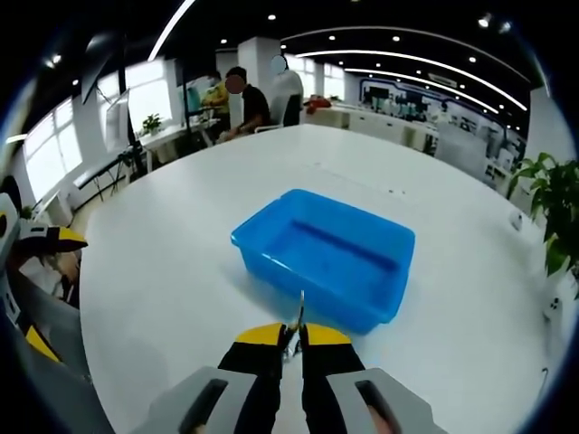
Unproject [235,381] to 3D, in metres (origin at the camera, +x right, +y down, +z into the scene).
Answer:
(-0.019, 0.050, 0.048)

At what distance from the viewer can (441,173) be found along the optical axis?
0.491 metres

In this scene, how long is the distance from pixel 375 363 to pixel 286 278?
0.382 feet

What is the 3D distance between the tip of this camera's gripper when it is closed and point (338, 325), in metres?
0.060

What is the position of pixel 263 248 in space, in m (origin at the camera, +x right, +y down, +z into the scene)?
(-0.034, 0.020, 0.230)

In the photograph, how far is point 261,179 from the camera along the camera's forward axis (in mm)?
399

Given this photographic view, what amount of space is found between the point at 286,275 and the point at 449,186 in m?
0.553

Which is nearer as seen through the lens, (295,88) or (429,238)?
(429,238)

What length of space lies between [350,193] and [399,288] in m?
0.248

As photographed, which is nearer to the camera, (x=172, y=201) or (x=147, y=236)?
(x=147, y=236)

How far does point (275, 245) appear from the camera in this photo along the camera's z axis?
24.0cm

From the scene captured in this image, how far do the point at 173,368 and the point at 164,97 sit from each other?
4703mm

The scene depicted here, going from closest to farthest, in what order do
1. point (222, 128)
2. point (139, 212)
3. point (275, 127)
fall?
point (139, 212) → point (275, 127) → point (222, 128)

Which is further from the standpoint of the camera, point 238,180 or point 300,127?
point 300,127

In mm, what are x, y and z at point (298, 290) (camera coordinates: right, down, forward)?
(6, 55, 171)

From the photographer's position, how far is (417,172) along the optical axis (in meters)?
0.466

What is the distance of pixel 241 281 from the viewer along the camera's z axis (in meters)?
0.202

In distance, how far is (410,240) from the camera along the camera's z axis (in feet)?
0.587

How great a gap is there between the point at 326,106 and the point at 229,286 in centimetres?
323.7

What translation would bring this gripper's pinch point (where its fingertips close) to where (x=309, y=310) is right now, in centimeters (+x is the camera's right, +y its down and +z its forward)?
(1.4, 1.5, 5.0)

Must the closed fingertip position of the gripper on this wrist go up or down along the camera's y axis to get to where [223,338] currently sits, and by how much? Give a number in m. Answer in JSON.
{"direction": "down", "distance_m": 0.038}

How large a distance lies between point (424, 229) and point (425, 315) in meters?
0.165

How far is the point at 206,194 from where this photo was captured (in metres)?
0.358

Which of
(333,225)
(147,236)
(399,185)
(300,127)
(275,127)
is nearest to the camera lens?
(333,225)

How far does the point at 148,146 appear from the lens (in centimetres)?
139.0

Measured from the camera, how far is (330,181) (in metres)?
0.388

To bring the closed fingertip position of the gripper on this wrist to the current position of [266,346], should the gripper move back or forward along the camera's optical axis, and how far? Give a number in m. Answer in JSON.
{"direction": "back", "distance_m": 0.052}
